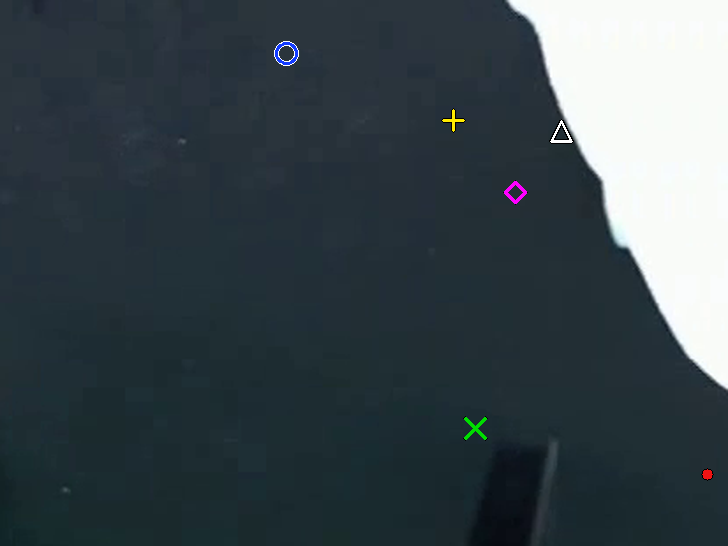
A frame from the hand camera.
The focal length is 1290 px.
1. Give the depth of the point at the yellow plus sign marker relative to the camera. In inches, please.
14.5 inches
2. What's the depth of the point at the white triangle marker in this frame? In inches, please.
14.0 inches
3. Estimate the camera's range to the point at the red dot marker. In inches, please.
15.9 inches
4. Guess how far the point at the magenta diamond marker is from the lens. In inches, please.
14.7 inches
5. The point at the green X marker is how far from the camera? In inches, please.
17.0 inches
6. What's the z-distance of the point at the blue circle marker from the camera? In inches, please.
14.9 inches
